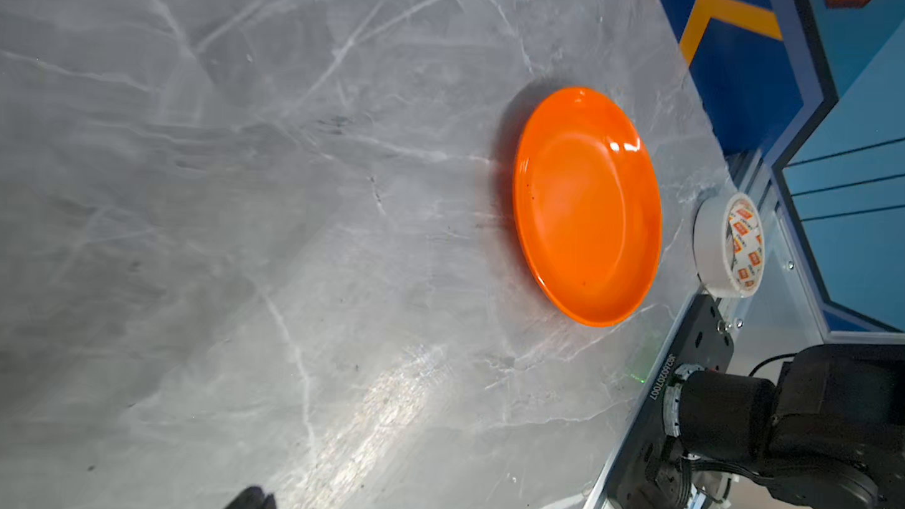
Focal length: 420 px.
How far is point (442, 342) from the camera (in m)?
0.230
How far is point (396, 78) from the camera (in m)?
0.225
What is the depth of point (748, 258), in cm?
40.5
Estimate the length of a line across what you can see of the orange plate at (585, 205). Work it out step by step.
Real span ≈ 15.1 cm
Edge pixels: (587, 88), (587, 326)
Span in the image = 326 − 88 = 238 px
